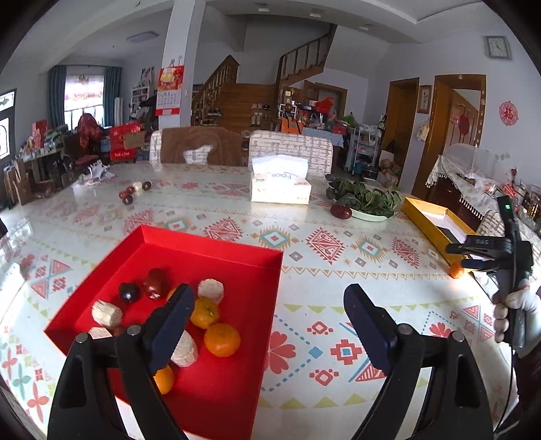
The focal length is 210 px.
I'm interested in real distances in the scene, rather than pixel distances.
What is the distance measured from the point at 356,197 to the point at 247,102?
399.2 centimetres

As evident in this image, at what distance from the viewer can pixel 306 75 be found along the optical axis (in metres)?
3.778

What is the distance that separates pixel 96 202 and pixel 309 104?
10.814 ft

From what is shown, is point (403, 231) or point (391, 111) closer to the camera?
point (403, 231)

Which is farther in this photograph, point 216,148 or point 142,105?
point 142,105

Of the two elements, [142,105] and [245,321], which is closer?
[245,321]

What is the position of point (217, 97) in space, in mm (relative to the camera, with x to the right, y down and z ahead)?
(-1083, -2677, 3573)

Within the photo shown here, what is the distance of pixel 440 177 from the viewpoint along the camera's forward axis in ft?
4.560

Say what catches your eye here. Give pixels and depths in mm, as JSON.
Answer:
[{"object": "oranges", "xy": [220, 338], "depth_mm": 166}]

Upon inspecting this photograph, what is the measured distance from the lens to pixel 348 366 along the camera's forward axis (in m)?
0.174

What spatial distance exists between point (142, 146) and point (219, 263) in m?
2.717

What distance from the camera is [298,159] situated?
487 millimetres

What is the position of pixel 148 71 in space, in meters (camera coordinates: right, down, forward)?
(-3.753, -4.845, 4.215)

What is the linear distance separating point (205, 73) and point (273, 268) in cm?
536.5

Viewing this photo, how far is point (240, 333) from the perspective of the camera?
202 millimetres

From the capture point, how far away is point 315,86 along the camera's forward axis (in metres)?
3.827

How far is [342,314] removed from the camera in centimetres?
23.6

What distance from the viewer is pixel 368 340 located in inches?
2.93
